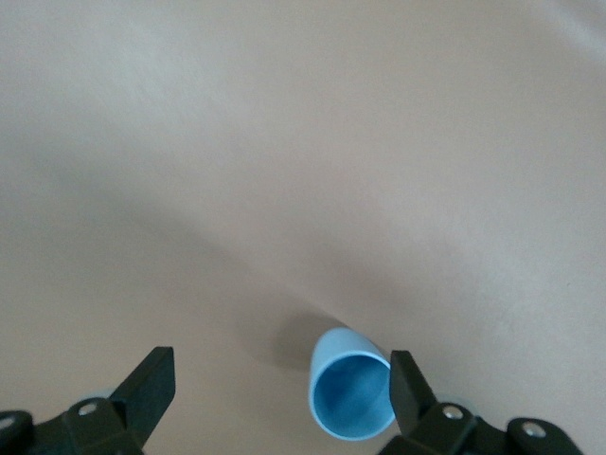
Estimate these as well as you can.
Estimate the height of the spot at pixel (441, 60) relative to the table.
0.0cm
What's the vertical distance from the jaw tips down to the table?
23.3cm
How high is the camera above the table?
39.4cm
